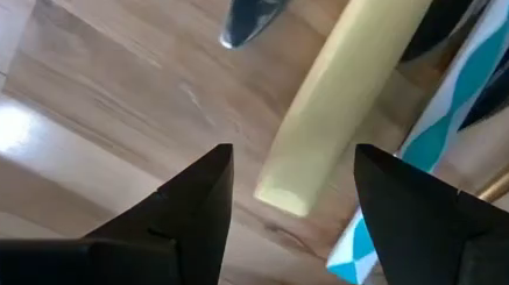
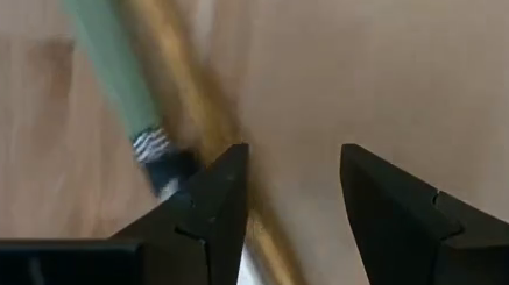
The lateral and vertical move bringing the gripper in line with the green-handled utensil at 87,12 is 6 cm to the left and 4 cm up.
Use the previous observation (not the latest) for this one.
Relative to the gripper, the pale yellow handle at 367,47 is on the right.
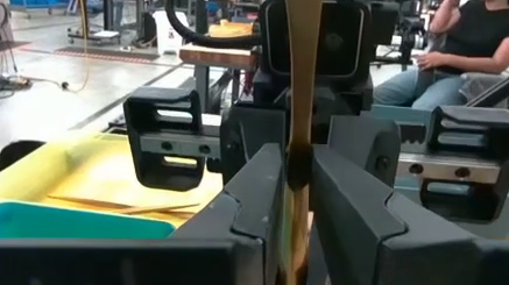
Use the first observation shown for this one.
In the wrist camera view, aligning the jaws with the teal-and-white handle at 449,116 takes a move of 4 cm to the right and 1 cm up.
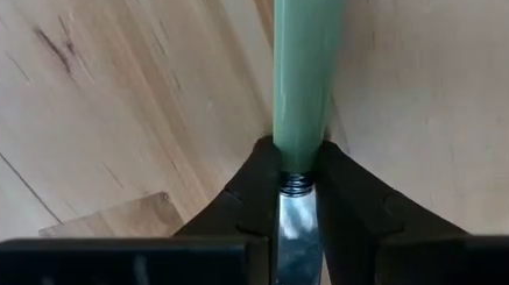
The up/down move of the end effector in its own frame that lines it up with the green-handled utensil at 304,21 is 4 cm up.
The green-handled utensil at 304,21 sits 8 cm from the camera.
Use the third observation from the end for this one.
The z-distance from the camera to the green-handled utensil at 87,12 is 12 cm.
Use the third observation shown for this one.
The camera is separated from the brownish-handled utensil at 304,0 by 9 cm.
